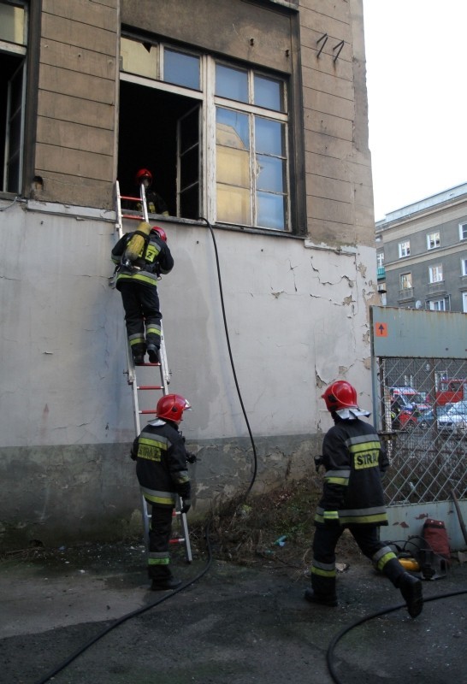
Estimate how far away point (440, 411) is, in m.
6.312
